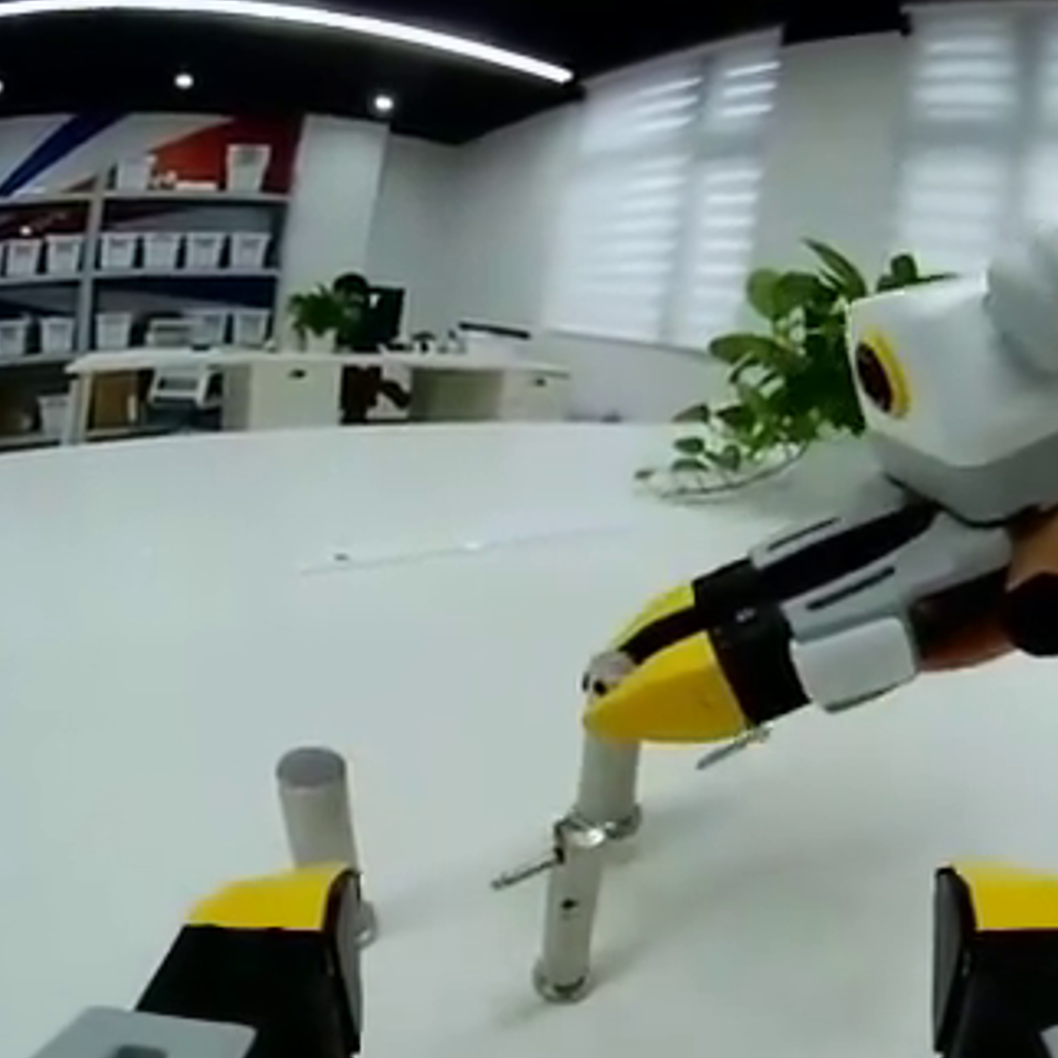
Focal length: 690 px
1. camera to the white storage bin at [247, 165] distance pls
3870 mm.
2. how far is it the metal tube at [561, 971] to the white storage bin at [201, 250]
5414 mm.
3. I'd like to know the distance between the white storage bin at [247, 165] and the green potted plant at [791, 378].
5113 mm.
